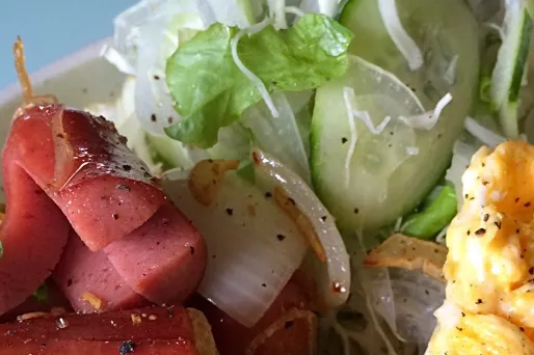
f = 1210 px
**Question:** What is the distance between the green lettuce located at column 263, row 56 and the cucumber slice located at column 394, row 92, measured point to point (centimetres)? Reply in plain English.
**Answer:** It comes to 2.9 cm.

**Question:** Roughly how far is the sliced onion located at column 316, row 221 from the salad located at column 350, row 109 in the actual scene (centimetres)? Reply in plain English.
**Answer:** My estimate is 2.5 cm.

